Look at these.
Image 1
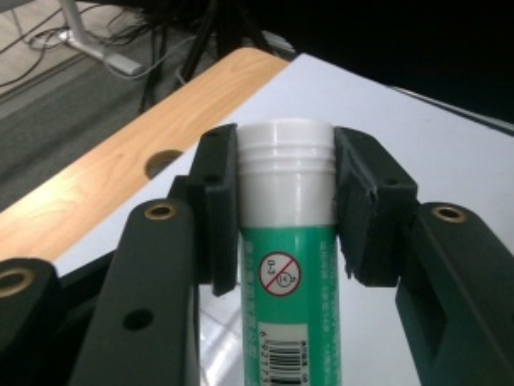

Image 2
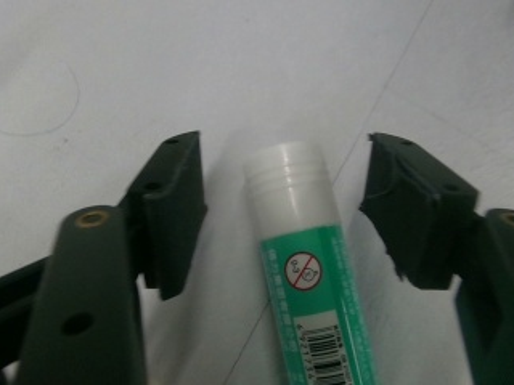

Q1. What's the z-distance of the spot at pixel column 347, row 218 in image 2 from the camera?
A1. 12.2 cm

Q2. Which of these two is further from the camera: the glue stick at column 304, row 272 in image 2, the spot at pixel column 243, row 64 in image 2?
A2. the spot at pixel column 243, row 64 in image 2

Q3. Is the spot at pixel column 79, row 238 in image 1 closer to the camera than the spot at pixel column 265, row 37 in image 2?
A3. nope

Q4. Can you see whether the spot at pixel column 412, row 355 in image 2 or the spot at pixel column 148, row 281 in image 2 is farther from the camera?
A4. the spot at pixel column 412, row 355 in image 2

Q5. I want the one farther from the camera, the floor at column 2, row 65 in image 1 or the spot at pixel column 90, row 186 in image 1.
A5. the floor at column 2, row 65 in image 1

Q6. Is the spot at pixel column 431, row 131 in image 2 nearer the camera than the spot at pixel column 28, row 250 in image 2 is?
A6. nope

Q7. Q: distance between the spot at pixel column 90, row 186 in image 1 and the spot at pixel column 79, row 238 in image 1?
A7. 6.2 cm

